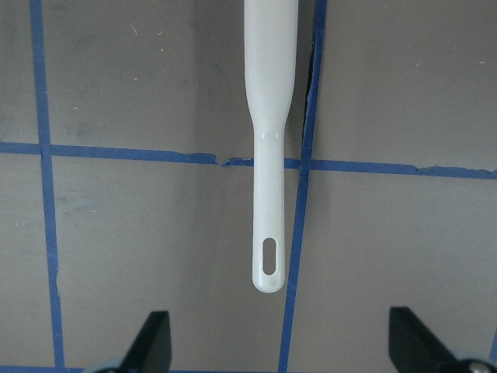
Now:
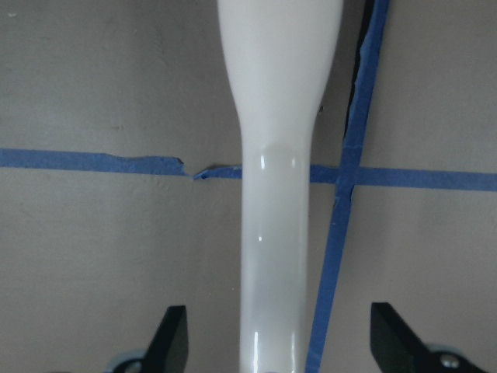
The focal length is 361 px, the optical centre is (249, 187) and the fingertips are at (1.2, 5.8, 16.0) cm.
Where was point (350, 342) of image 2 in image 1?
[313, 275]
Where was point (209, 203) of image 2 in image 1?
[229, 180]
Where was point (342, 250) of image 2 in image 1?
[305, 210]
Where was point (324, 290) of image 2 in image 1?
[296, 236]
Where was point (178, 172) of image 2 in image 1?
[213, 162]
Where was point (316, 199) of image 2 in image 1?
[288, 178]
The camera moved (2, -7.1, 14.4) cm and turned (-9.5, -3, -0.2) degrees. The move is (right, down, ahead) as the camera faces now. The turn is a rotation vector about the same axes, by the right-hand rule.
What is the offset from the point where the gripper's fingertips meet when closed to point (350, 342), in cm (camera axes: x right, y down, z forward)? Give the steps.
Match in image 1: (313, 275)
Lens distortion: small
Corrected for the turn = (313, 275) rotated by (9.5, 3, 0.2) degrees = (331, 214)
Disparity in y = 214 − 342 = -128 px
Pixels from centre = 214 − 187 = 27 px
Depth = (focal length × move down − pixels from centre × move ahead) ÷ disparity = (361 × (-7.1) − 27 × 14.4) ÷ (-128) = (-2563.1 − 388.8) ÷ (-128) = -2951.9 ÷ (-128) = 23.1 cm
Right of the camera = (x − centre x) × depth ÷ focal length = (350 − 249) × 23.1 ÷ 361 = 6.5 cm
Down from the camera = (y − centre y) × depth ÷ focal length = (342 − 187) × 23.1 ÷ 361 = 9.9 cm
From the fingertips = (right, down, depth) − fingertips = (6.5, 9.9, 23.1) − (1.2, 5.8, 16.0) = (5.3, 4.1, 7.1) cm
Between the fingers? no
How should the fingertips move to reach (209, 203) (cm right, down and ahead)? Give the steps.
Match in image 1: (229, 180)
Lens distortion: small
Corrected for the turn = (229, 180) rotated by (9.5, 3, 0.2) degrees = (248, 119)
Disparity in y = 119 − 203 = -84 px
Pixels from centre = 119 − 187 = -68 px
Depth = (focal length × move down − pixels from centre × move ahead) ÷ disparity = (361 × (-7.1) − (-68) × 14.4) ÷ (-84) = (-2563.1 − (-979.2)) ÷ (-84) = -1583.9 ÷ (-84) = 18.9 cm
Right of the camera = (x − centre x) × depth ÷ focal length = (209 − 249) × 18.9 ÷ 361 = -2.1 cm
Down from the camera = (y − centre y) × depth ÷ focal length = (203 − 187) × 18.9 ÷ 361 = 0.8 cm
From the fingertips = (right, down, depth) − fingertips = (-2.1, 0.8, 18.9) − (1.2, 5.8, 16.0) = (-3.3, -5.0, 2.9) cm
Between the fingers? no
